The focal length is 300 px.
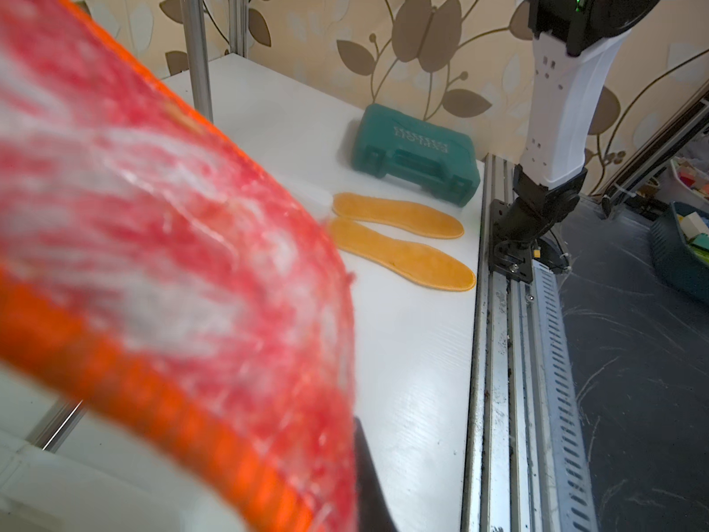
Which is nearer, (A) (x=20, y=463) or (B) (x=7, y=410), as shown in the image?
(A) (x=20, y=463)

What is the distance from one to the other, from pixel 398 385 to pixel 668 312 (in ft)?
1.777

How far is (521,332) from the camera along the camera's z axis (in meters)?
0.430

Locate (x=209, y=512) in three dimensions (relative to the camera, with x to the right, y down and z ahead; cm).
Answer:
(-11.3, 18.0, 22.4)

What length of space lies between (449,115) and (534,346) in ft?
1.851

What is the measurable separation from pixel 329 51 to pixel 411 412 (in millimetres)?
792

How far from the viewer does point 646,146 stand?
0.674 m

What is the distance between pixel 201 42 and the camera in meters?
0.324

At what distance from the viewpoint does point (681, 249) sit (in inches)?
23.04

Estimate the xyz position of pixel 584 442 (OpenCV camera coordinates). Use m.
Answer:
(0.257, 0.186, 0.352)

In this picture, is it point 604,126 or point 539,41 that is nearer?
point 539,41

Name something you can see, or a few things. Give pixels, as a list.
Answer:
- blurred insole (116, 230)

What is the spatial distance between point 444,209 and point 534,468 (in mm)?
384

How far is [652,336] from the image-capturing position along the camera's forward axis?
19.65 inches

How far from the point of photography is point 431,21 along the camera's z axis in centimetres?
65.5

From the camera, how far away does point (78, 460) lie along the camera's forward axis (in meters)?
0.217

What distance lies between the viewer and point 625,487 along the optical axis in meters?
0.333
